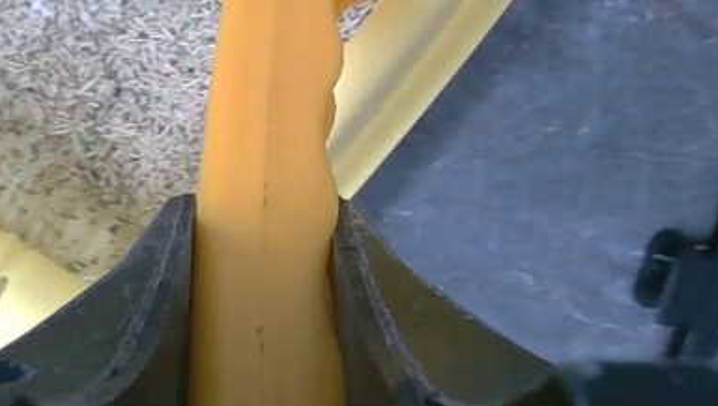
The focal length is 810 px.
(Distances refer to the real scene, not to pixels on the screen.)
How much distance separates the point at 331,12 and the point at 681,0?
0.776ft

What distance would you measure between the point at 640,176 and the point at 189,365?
0.942 ft

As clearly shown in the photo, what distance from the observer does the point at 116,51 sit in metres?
0.34

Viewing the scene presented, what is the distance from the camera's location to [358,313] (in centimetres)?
9.5

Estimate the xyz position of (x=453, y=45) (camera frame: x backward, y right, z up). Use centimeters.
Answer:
(-25.2, 2.9, 4.9)

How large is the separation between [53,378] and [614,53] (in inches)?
12.31

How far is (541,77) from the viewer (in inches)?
13.65

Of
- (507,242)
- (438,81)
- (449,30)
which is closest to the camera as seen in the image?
(449,30)

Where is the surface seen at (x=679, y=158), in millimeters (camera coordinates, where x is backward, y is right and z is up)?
(-357, 135, 20)

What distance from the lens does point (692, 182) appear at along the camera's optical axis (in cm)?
36.0

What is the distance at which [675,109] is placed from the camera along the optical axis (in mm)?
350

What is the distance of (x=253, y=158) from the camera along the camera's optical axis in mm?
128

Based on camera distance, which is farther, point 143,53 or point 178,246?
point 143,53

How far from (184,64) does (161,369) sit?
275 millimetres

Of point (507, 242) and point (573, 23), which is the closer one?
point (573, 23)

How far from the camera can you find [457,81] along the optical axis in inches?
13.69

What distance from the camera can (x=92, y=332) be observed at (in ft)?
0.28

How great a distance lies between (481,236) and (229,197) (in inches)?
10.13

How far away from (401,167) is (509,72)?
0.06 metres

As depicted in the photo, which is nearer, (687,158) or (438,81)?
(438,81)

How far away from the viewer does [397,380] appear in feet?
0.24

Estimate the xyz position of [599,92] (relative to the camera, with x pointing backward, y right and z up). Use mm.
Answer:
(-348, 100, 47)

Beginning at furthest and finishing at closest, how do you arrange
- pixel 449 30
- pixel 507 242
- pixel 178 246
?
1. pixel 507 242
2. pixel 449 30
3. pixel 178 246
